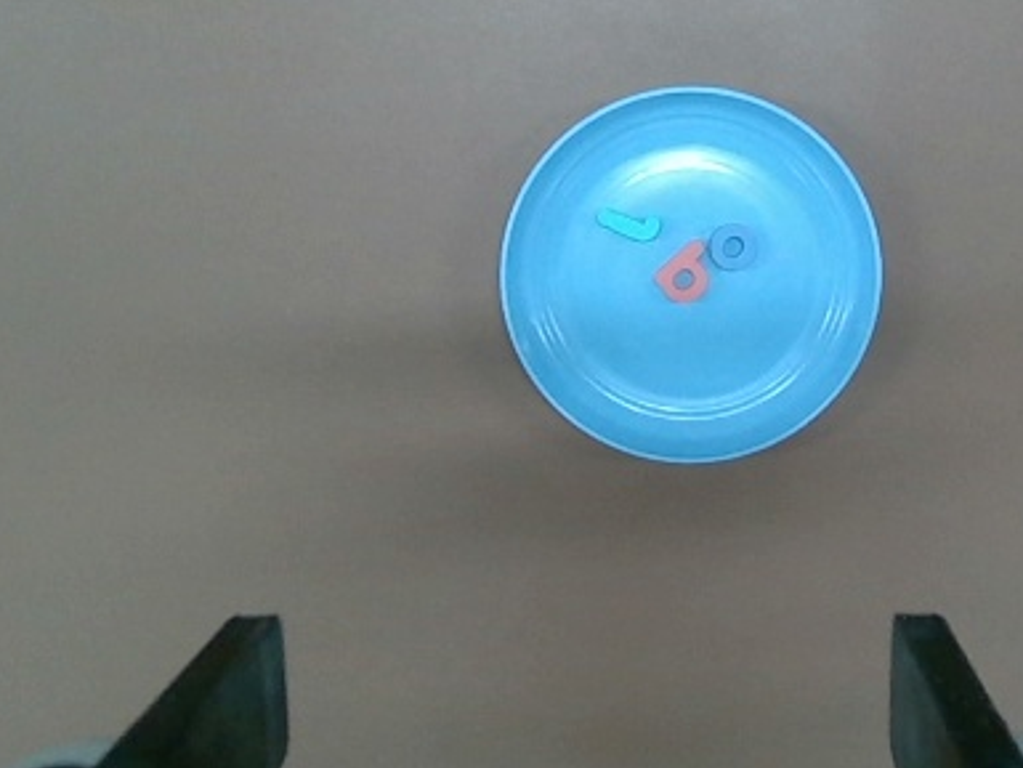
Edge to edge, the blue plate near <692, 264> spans 0.20 m.
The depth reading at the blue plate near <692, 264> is 0.55 m.
